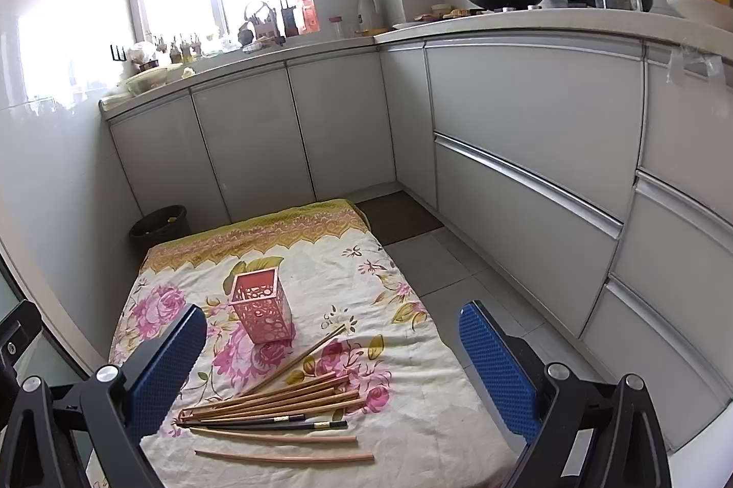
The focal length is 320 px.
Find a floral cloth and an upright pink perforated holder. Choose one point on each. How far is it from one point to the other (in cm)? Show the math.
Floral cloth: pixel (391, 393), depth: about 37.4 cm
Upright pink perforated holder: pixel (261, 306), depth: about 46.0 cm
Difference in the image plane: about 21.3 cm
Depth difference = 46.0 - 37.4 = 8.6 cm
Total distance = sqrt(difference in the image plane^2 + depth difference^2) = sqrt(21.3^2 + 8.6^2) = 23.0 cm
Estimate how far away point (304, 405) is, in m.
0.378
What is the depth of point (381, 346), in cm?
45.0
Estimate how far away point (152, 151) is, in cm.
117.2
